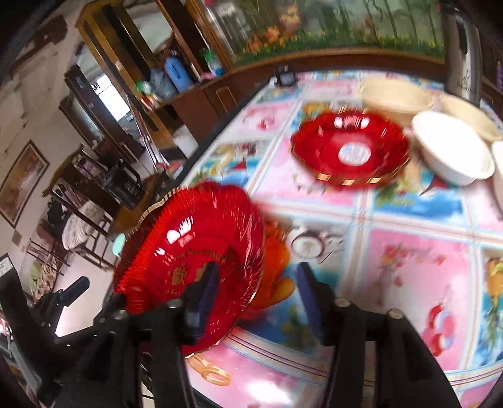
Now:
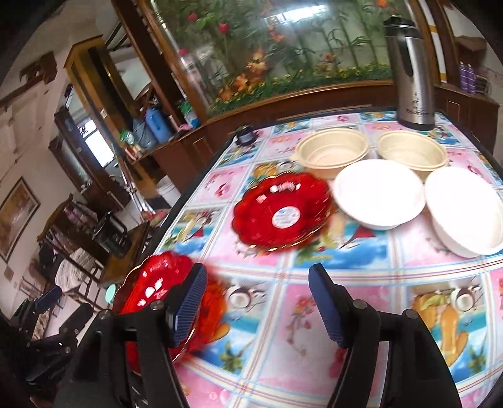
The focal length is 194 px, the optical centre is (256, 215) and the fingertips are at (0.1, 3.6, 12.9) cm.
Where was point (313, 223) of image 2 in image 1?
[391, 162]
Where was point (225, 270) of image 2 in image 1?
[282, 209]
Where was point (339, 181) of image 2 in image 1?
[417, 123]
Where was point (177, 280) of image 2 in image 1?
[216, 219]
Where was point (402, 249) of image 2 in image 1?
[474, 209]
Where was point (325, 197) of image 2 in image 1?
[400, 138]
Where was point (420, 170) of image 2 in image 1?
[483, 137]
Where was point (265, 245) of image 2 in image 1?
[335, 181]
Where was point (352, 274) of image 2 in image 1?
[437, 225]
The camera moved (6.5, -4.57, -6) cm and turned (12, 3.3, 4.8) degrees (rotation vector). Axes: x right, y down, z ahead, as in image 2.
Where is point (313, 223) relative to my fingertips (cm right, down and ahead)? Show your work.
Same point in image 1: (391, 162)
Lens distortion: too large to triangulate
Estimated depth ≈ 25.8 cm
Right of the camera ≈ 7.9 cm
Down from the camera ≈ 1.0 cm
Offset = (right, down, depth) - fingertips = (7.9, 1.0, 25.8) - (0.1, 3.6, 12.9) = (7.8, -2.6, 12.9) cm
Between the fingers? no
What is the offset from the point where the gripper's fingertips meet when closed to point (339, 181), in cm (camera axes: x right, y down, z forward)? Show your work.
Same point in image 1: (417, 123)
Lens distortion: too large to triangulate
Estimated depth ≈ 24.9 cm
Right of the camera ≈ 11.4 cm
Down from the camera ≈ -4.8 cm
Offset = (right, down, depth) - fingertips = (11.4, -4.8, 24.9) - (0.1, 3.6, 12.9) = (11.3, -8.4, 12.0) cm
Between the fingers? no
